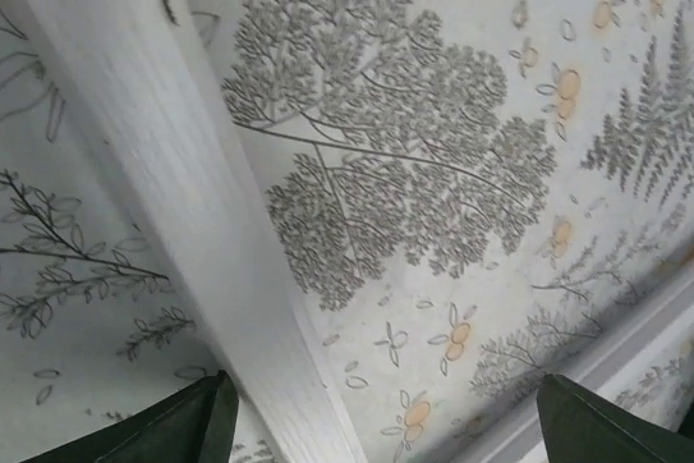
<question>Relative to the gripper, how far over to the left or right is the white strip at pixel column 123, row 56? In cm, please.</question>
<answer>left: 4.8 centimetres</answer>
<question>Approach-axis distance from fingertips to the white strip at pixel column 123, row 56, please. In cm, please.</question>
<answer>about 1.8 centimetres</answer>
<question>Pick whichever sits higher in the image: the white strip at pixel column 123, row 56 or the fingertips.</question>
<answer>the white strip at pixel column 123, row 56</answer>
